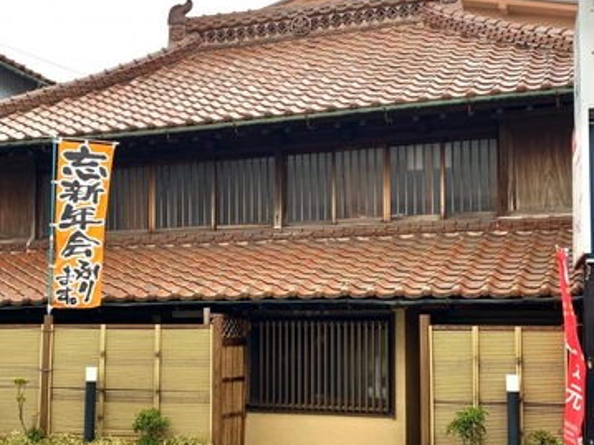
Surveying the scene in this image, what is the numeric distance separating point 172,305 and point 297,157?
3410mm

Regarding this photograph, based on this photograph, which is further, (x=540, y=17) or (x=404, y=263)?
(x=540, y=17)

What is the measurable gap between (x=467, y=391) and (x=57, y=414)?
5.49 metres

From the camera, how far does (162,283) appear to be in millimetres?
11672

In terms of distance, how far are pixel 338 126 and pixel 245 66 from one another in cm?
376

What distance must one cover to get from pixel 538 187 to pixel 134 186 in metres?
6.63

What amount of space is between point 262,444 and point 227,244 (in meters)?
3.31

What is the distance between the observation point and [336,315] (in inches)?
460

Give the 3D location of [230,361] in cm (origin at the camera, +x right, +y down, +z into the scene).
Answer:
(-91, 191, 1113)

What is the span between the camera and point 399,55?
1485 centimetres

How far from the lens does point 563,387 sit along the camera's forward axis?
31.1 ft

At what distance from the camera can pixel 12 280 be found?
41.8ft

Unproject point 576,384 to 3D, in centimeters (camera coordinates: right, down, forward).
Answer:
(299, 174, 891)

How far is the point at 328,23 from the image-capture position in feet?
54.9

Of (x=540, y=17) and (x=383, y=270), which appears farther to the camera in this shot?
(x=540, y=17)

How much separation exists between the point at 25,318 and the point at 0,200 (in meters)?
3.00

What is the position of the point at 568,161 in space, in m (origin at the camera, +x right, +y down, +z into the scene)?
(3.87, -0.86, 12.11)

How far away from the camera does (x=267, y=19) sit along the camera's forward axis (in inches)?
669

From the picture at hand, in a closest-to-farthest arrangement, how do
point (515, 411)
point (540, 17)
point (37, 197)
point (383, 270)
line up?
point (515, 411) → point (383, 270) → point (37, 197) → point (540, 17)

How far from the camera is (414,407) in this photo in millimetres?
11459

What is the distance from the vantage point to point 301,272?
11513 mm

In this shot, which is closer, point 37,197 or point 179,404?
point 179,404

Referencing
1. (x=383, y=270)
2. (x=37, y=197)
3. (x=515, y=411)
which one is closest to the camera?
(x=515, y=411)
